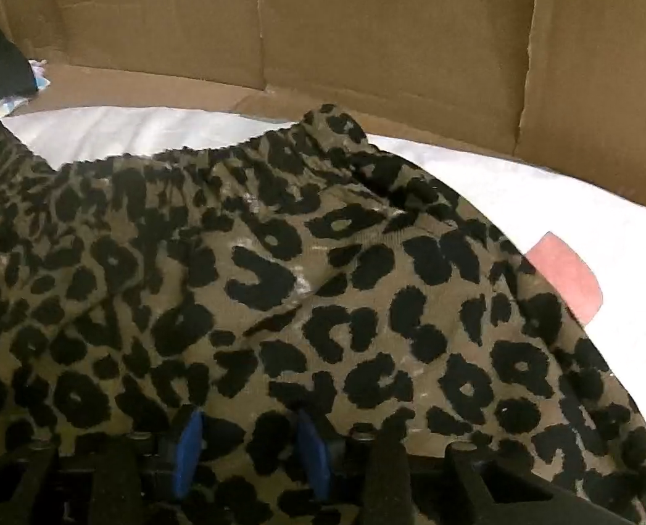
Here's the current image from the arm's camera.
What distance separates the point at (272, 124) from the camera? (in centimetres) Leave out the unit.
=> 27.2
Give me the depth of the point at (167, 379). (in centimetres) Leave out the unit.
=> 15.2
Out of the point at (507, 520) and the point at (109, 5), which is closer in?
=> point at (507, 520)
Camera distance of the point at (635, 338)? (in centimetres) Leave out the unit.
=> 16.8
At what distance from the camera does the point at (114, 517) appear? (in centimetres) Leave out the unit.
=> 5.6
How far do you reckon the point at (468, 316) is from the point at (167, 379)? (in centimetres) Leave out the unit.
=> 11.1
